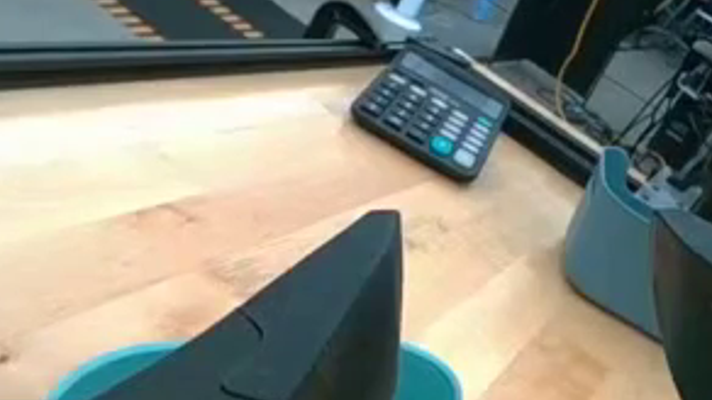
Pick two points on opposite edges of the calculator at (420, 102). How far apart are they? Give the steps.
Physical span ≈ 11.4 cm
Edge pixels: (379, 78), (491, 143)
Apparent span = sqrt((491 - 379)^2 + (143 - 78)^2) = 129 px
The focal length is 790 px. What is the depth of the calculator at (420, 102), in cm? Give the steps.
Distance = focal length * physical span / apparent span = 790 * 11.4 / 129 = 69.8 cm
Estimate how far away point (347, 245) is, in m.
0.094
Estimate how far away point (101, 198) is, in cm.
39.8
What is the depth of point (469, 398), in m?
0.403
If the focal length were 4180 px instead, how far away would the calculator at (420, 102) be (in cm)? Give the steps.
Distance = focal length * physical span / apparent span = 4180 * 11.4 / 129 = 369.4 cm
